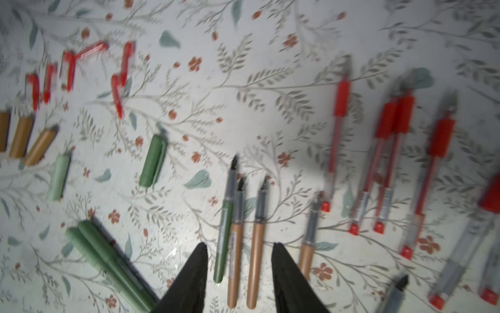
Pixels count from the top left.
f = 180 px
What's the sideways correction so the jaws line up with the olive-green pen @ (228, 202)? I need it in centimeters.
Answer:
1.5 cm left
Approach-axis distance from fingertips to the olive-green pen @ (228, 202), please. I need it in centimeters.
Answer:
7.7 cm
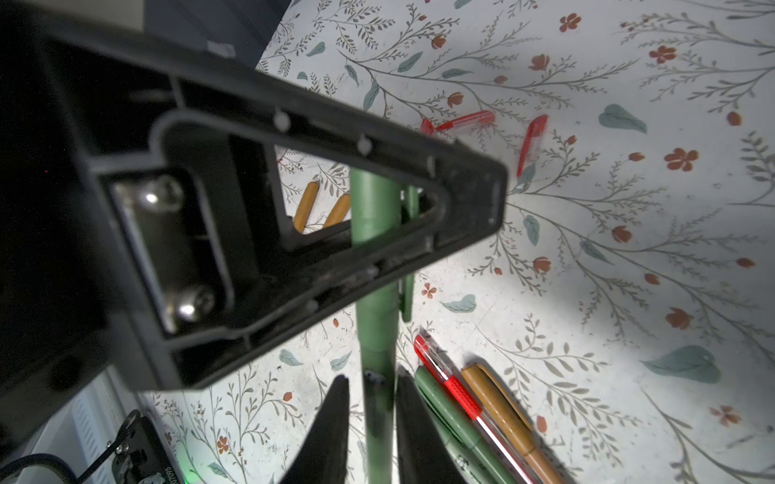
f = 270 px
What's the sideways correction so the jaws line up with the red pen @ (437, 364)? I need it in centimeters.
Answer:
4.7 cm right
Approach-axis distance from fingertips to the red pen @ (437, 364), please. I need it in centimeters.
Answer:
8.7 cm
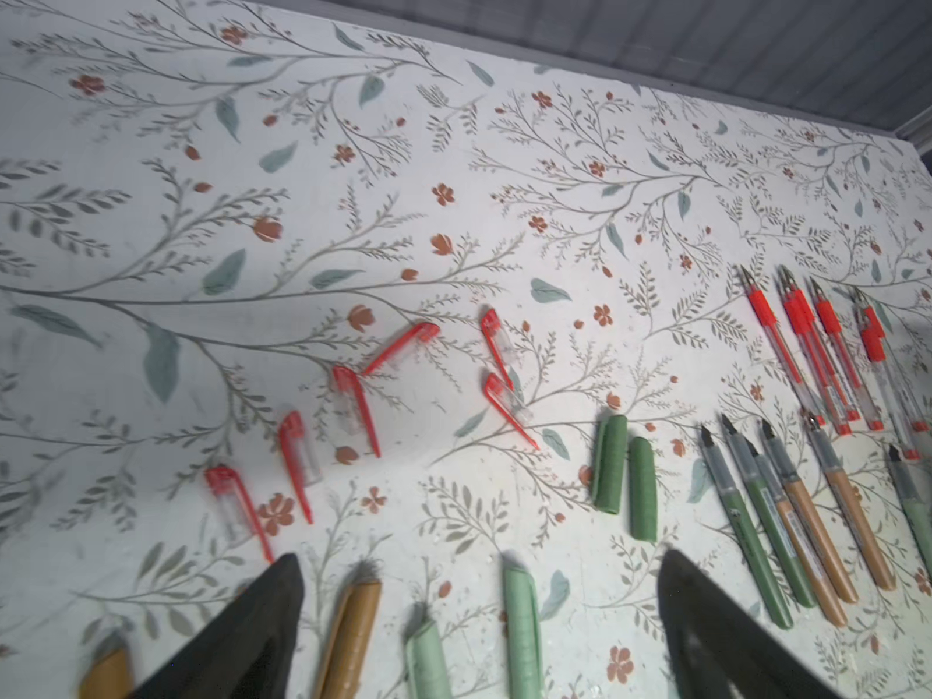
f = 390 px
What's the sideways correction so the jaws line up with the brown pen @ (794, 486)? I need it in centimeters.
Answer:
22.9 cm right
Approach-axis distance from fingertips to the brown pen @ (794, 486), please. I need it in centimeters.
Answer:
14.8 cm
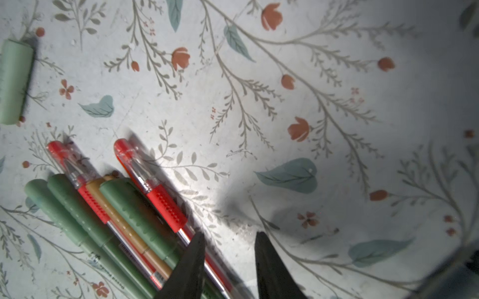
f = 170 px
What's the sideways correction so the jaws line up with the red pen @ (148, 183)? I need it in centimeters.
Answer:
5.4 cm left
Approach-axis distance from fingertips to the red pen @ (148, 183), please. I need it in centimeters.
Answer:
2.3 cm
